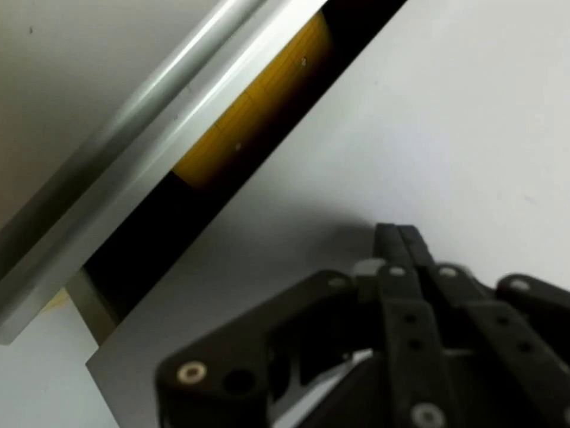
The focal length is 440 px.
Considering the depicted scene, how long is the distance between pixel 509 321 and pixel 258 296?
0.419 ft

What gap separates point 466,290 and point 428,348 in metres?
0.036

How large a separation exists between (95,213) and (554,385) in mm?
180

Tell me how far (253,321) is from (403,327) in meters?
0.034

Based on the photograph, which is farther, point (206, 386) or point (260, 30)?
point (260, 30)

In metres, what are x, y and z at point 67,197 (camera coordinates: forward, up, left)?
(0.216, 0.008, 0.104)

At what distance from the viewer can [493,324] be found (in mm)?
93

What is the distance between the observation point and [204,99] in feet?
0.642

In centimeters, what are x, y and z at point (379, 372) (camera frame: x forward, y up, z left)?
(8.8, -3.2, -1.9)

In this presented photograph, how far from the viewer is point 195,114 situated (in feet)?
0.645

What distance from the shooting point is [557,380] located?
0.242 ft

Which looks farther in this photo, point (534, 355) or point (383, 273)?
point (383, 273)

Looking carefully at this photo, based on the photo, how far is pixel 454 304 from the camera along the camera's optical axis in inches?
4.20

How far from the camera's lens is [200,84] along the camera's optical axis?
196mm

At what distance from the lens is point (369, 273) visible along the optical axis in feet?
0.437

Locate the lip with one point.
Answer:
(146, 163)

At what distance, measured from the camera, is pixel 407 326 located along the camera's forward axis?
0.093 m

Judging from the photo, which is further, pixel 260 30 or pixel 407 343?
pixel 260 30
